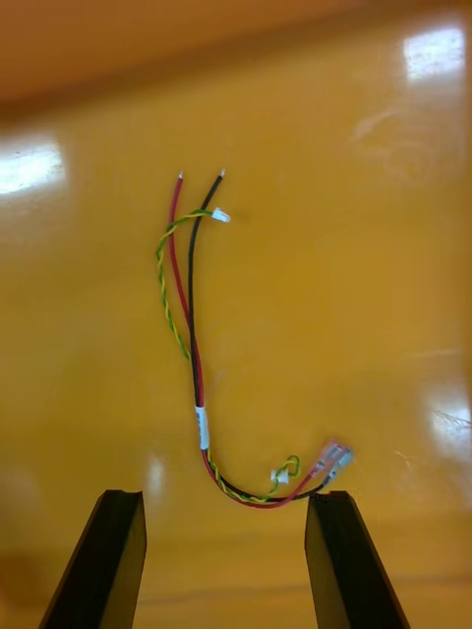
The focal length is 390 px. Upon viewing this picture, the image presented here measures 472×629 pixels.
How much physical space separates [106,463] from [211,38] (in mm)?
191

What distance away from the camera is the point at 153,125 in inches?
5.73

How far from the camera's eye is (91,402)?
18.6 cm

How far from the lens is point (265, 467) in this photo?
0.623 ft

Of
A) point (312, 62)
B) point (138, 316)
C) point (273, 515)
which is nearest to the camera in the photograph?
point (312, 62)

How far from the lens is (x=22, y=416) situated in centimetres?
19.2

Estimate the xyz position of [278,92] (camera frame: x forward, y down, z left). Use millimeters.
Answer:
(139, -80, -18)

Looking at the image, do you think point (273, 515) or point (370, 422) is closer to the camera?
point (370, 422)

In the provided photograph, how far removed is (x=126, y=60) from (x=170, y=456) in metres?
0.17

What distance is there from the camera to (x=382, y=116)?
0.14 metres

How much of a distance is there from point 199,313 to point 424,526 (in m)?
0.16

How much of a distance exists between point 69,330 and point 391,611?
0.15 m

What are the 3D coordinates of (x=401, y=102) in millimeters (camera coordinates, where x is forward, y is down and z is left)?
(137, -76, -62)

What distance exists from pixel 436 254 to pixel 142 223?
0.12m

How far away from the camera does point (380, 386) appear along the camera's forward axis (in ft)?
0.57

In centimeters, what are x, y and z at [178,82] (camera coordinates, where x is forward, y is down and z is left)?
(14.0, -8.5, 1.8)

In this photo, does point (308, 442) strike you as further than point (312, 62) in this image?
Yes

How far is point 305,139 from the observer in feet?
0.47

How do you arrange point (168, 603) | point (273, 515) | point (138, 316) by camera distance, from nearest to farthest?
point (138, 316)
point (273, 515)
point (168, 603)

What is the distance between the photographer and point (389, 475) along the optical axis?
0.612ft

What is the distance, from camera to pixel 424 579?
20.5 centimetres

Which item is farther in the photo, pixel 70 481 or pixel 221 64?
pixel 70 481

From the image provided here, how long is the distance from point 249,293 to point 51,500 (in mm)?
158
